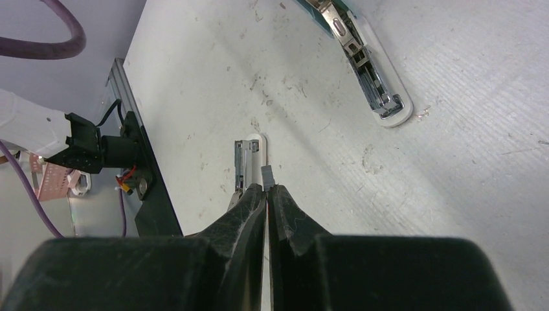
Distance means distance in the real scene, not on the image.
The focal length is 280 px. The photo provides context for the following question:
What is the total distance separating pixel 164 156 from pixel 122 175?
0.16 meters

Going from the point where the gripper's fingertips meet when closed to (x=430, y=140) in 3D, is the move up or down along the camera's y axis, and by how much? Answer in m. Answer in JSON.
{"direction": "up", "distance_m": 0.029}

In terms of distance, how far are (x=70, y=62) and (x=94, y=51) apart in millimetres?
60

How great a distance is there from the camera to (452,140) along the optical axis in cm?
20.1

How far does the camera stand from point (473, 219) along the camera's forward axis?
0.621 ft

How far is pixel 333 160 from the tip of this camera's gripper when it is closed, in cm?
13.3

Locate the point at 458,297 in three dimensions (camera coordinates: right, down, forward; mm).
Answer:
(20, 15, 29)

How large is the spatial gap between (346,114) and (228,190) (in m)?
0.19

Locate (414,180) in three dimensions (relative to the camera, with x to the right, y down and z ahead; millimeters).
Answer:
(110, 20, 217)

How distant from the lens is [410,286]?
0.03 metres

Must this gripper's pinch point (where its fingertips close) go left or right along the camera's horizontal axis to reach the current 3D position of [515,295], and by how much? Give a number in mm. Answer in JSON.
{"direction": "right", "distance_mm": 29}

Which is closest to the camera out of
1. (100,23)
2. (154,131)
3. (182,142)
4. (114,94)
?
(182,142)

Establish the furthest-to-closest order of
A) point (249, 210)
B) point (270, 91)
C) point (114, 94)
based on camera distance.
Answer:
point (114, 94) → point (270, 91) → point (249, 210)

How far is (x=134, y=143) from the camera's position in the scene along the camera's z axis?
1.823 ft

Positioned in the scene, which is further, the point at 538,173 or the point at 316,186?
the point at 316,186

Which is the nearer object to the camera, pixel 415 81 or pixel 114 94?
pixel 415 81

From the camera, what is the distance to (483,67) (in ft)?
0.62

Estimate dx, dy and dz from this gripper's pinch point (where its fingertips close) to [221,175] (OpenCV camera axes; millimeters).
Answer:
(-67, 9, 236)

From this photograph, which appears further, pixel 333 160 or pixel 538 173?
pixel 333 160

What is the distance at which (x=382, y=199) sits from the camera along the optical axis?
0.23m

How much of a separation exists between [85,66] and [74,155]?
33.8 cm

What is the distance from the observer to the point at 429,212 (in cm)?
20.8

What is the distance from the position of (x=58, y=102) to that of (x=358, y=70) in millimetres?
789

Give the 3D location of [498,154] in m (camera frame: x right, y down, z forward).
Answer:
(0.148, 0.000, 0.182)

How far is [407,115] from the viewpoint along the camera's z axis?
0.22 metres

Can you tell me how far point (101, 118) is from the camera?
0.76 m

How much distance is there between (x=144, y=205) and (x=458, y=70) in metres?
0.54
